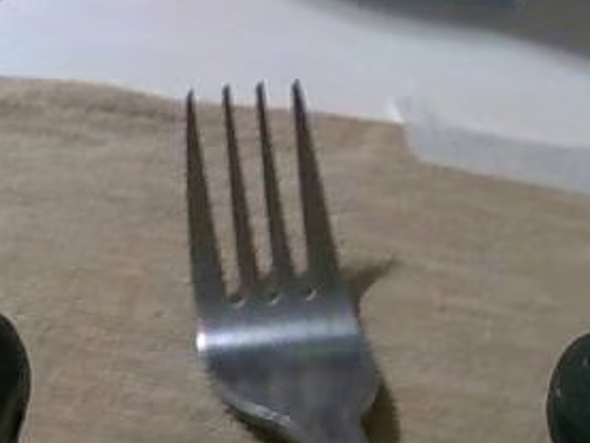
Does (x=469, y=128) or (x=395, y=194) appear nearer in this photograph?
(x=395, y=194)

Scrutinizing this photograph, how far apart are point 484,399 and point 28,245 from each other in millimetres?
82

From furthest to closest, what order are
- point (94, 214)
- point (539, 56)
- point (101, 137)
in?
point (539, 56)
point (101, 137)
point (94, 214)

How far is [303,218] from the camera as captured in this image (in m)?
0.161

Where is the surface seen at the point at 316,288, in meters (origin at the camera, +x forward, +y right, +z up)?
(0.143, 0.003, -0.011)

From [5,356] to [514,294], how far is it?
90 millimetres

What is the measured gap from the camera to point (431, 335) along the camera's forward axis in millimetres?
138

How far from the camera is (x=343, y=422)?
118 millimetres

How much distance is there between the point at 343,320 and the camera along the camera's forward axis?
13.7cm

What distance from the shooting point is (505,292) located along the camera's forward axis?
14.8 cm

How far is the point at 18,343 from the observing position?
0.306ft

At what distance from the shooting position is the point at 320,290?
143 mm

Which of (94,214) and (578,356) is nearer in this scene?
(578,356)

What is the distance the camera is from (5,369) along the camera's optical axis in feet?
0.289

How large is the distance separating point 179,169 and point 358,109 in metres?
0.050

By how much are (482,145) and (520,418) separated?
0.079 meters

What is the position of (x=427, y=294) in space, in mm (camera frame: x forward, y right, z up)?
(146, 22, -12)

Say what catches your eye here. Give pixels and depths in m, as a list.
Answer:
- silver fork (275, 297): 0.142 m
